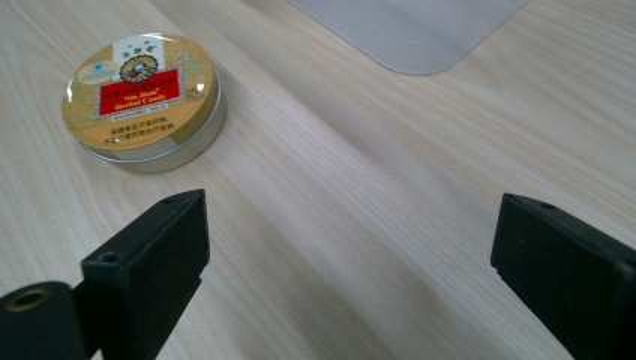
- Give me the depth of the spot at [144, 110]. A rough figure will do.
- 14 cm
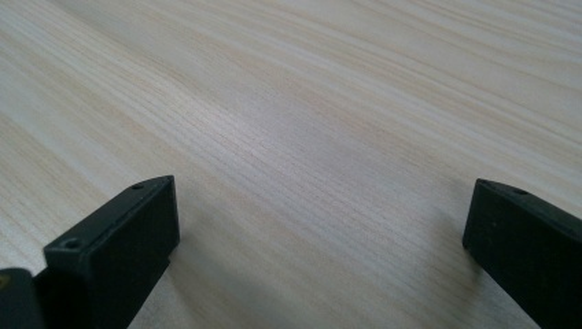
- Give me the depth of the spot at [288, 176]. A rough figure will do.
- 11 cm
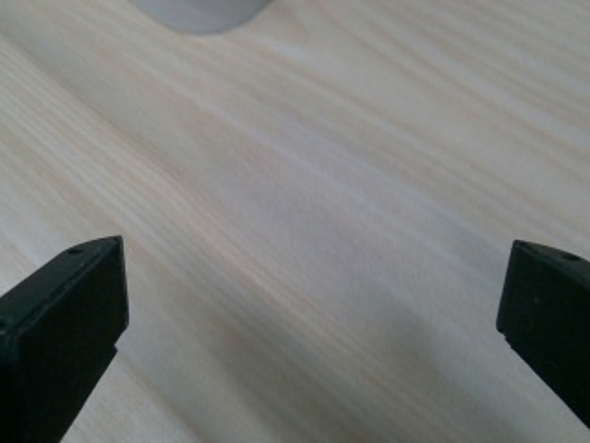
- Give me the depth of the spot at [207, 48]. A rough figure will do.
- 16 cm
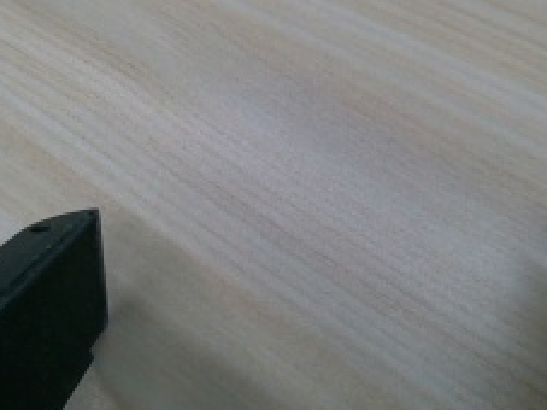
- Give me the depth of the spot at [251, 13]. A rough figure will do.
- 13 cm
